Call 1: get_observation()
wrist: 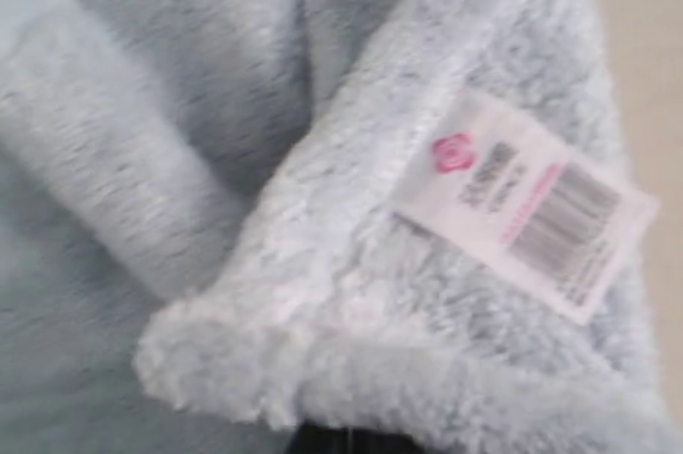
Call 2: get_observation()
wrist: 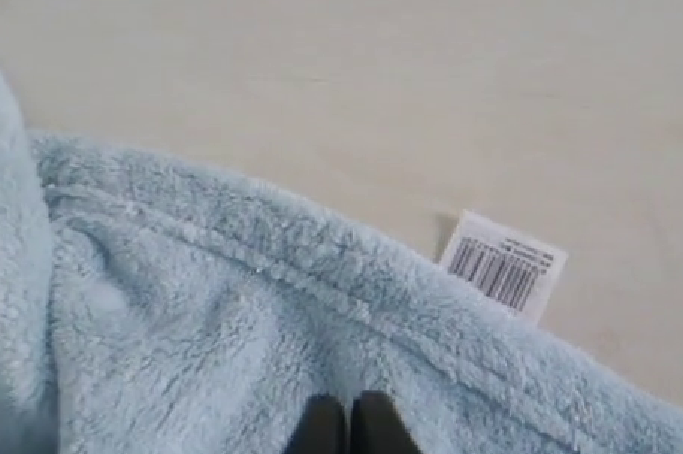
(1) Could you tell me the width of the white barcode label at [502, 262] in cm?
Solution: 1.9 cm.
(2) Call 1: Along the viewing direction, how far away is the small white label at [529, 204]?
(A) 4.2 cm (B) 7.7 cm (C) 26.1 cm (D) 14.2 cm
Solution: (D)
